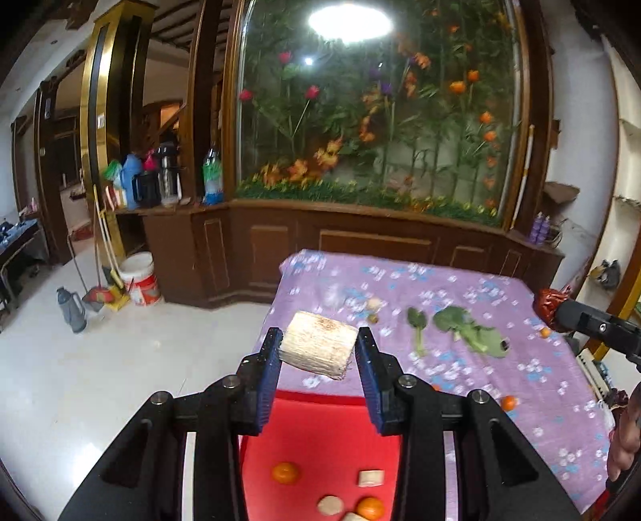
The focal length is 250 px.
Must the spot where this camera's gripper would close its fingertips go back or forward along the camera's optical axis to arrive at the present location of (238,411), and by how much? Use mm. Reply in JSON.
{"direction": "back", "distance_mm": 65}

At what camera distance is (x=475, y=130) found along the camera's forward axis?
3.536 ft

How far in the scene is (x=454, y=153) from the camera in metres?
1.19

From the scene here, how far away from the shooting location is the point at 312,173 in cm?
129.6

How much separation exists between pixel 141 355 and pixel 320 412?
141.1cm

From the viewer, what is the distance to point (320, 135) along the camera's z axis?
119.5 centimetres

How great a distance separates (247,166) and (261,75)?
560 millimetres

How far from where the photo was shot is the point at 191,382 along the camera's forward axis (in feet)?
3.58

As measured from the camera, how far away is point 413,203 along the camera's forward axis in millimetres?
1341

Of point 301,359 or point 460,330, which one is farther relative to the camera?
point 460,330

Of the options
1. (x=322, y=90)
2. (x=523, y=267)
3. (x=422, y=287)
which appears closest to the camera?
(x=422, y=287)

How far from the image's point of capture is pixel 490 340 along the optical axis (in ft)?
1.58

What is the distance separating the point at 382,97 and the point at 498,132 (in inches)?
30.76

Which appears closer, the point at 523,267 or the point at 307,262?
the point at 307,262

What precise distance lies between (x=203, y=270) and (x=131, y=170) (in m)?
0.83

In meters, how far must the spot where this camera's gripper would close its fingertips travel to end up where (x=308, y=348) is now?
0.04

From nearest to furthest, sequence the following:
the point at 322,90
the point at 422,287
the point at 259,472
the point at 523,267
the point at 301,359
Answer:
1. the point at 301,359
2. the point at 259,472
3. the point at 422,287
4. the point at 322,90
5. the point at 523,267

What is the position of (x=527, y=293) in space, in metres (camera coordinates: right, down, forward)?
(0.753, 0.085, 0.653)

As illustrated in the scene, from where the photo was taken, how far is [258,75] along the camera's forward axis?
101.9 cm

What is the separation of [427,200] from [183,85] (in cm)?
192.0

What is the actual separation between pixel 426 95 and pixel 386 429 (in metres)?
1.49

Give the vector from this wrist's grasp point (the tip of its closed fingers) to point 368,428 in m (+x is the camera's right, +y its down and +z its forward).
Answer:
(0.076, 0.209, 0.188)

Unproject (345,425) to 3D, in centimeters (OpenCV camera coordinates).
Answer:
(4.0, 23.7, 32.2)

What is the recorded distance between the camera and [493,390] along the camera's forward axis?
359mm

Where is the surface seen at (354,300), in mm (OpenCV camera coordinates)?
(87, 77, 605)

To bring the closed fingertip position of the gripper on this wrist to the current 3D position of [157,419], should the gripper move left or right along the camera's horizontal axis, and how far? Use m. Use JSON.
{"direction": "left", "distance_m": 0.049}
